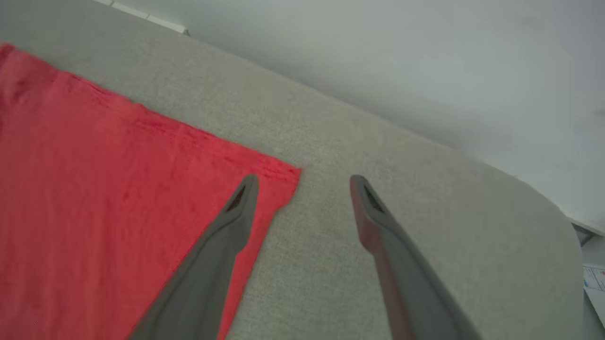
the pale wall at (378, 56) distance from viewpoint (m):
0.355
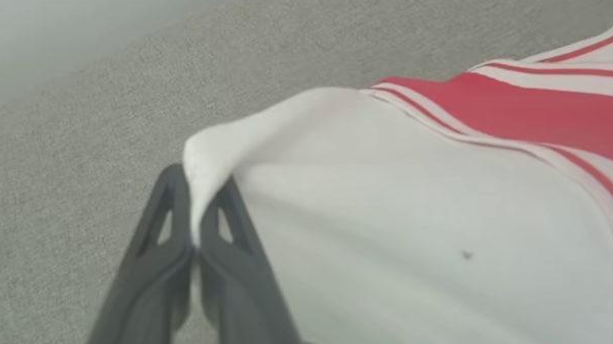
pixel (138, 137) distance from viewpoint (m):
0.278
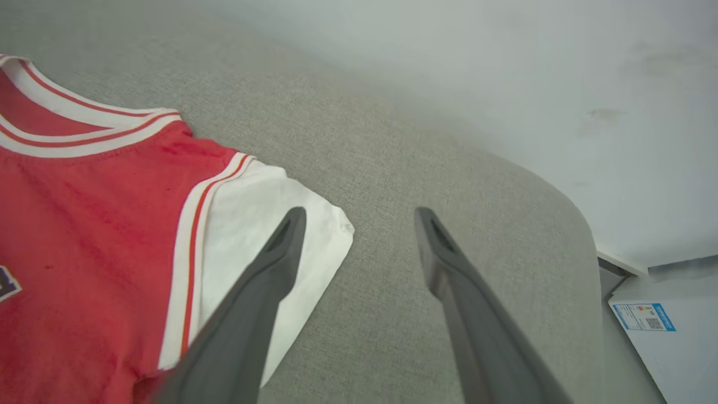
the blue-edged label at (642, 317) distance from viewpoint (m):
0.586
